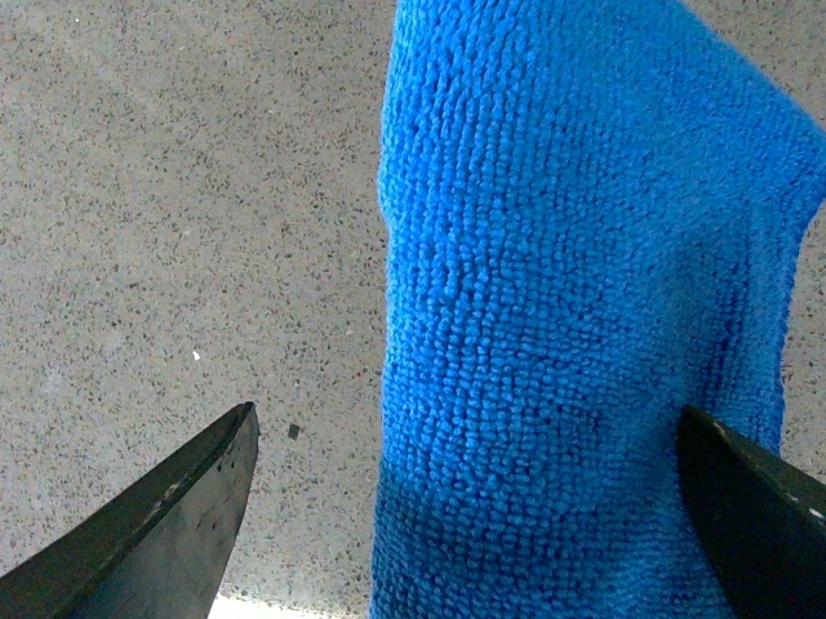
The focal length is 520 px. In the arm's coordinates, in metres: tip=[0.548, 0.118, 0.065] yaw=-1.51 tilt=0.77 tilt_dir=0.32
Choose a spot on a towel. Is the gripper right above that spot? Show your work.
Towel: pixel (568, 258)
Where the gripper would land: (457, 425)
Gap right in the picture ≈ 0.021 m
Gap up in the picture ≈ 0.027 m
Picture right, in the arm's axes = (cos(yaw), sin(yaw)) = (cos(-1.51), sin(-1.51)) = (0.061, -0.998)
Picture up, in the arm's axes = (-sin(yaw), cos(yaw)) = (0.998, 0.061)
Move = gap right * picture right + gap up * picture up = 0.021 * (0.061, -0.998) + 0.027 * (0.998, 0.061) = (0.028, -0.019) m
Goal = tip + move = (0.548, 0.118) + (0.028, -0.019) = (0.576, 0.099) m
Distance to move = sqrt(0.028^2 + (-0.019)^2) = 0.034 m
Lined up (within 0.02 m)? 0.034 >= 0.02, so no
